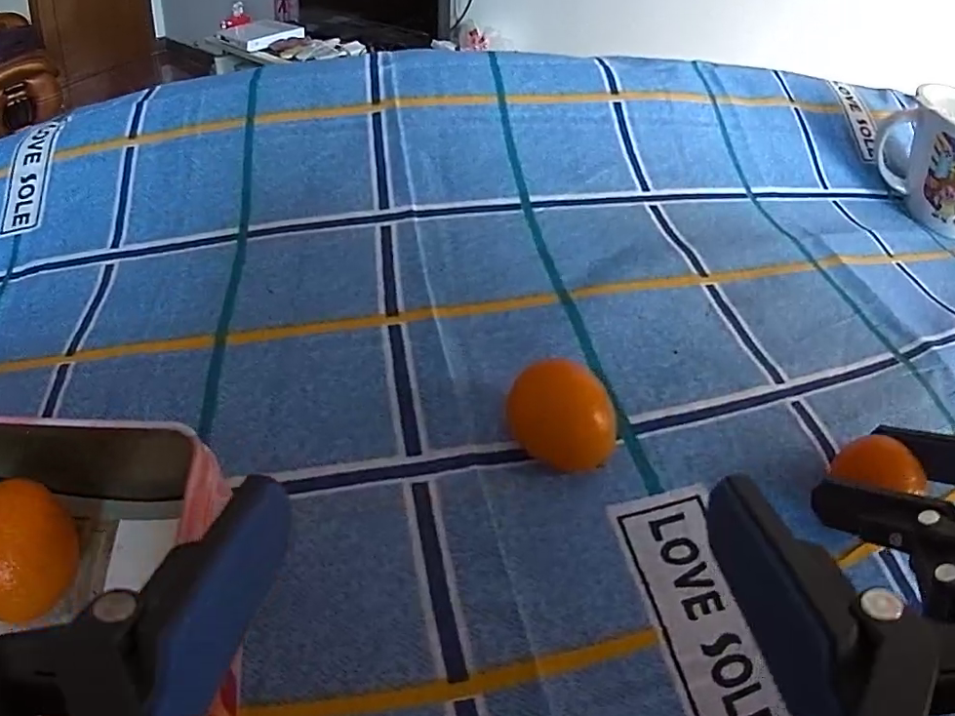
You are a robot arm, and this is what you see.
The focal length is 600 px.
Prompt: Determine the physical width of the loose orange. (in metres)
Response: About 0.042 m.

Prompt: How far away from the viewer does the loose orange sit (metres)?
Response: About 0.191 m.

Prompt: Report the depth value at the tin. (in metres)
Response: About 0.145 m.

